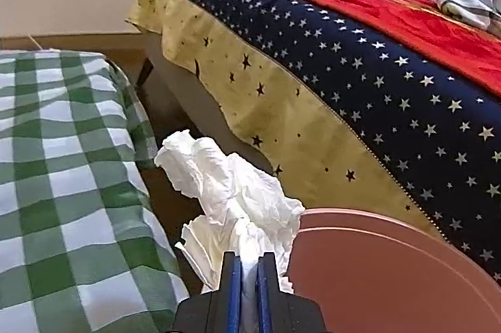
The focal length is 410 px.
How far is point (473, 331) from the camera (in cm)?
28.7
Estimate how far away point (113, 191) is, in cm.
27.6
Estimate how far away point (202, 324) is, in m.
0.086
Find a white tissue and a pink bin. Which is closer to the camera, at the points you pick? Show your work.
White tissue: pixel (248, 219), depth ≈ 14.2 cm
Pink bin: pixel (391, 287), depth ≈ 34.6 cm
Depths: 14.2 < 34.6
Closer to the camera: white tissue
